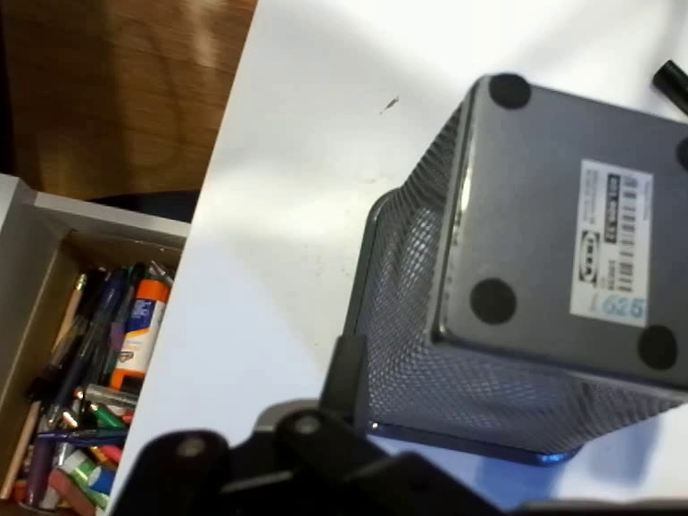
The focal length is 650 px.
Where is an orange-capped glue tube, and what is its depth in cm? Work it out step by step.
Location: (151, 300)
Edges: (125, 383), (155, 280)
Span in pixels = √((155 - 125)² + (383 - 280)²) = 107 px
Real span ≈ 9.1 cm
Distance = focal length × real span / span in pixels = 650 × 9.1 / 107 = 55.3 cm
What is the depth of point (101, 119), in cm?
103.5
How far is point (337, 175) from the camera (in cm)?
27.0
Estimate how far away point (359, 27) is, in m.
0.288
